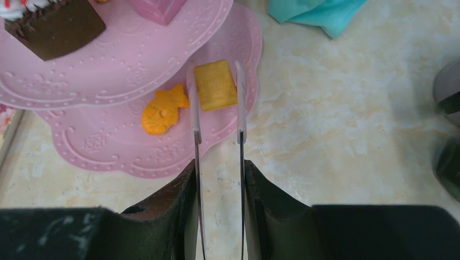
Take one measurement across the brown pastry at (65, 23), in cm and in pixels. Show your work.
True size: about 4.8 cm
Endpoints: (20, 41), (96, 12)
Apparent size = sqrt((96 - 20)^2 + (41 - 12)^2) = 81 px
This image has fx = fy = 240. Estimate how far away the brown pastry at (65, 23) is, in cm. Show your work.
Depth = focal length * true size / apparent size = 240 * 4.8 / 81 = 14.2 cm
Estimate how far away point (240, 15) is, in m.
0.272
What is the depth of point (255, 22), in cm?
26.6
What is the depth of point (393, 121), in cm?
25.0
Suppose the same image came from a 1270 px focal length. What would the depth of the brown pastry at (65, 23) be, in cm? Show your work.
Depth = focal length * true size / apparent size = 1270 * 4.8 / 81 = 75.3 cm
